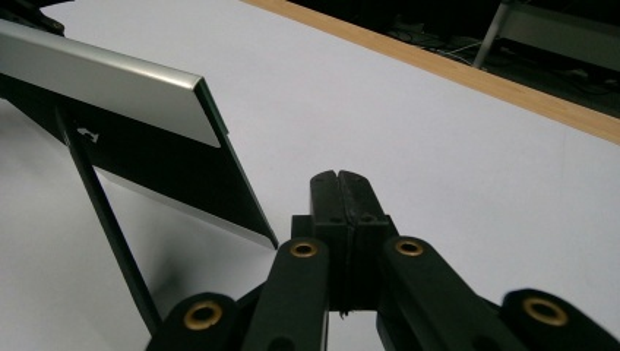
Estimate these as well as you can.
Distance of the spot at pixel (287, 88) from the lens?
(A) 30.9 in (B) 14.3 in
B

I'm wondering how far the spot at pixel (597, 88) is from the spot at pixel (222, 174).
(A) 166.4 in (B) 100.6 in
B

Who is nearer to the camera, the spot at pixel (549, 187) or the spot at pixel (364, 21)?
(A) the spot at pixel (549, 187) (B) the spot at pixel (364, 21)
A

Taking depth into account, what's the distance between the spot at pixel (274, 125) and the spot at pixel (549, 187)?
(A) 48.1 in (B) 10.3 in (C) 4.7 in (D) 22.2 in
B

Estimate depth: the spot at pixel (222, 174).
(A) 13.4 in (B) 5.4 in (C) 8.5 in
B

